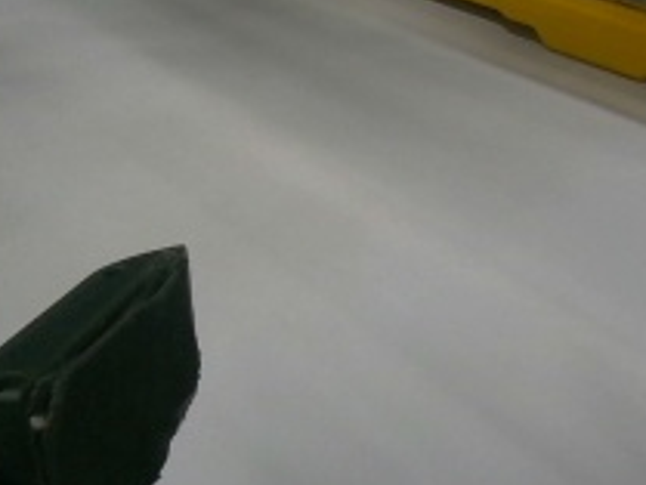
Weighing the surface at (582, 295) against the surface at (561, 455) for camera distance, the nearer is the surface at (561, 455).
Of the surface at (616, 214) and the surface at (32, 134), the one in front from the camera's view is the surface at (616, 214).
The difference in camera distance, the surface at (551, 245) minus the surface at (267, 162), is -55 millimeters.
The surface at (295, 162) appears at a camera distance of 264 millimeters.
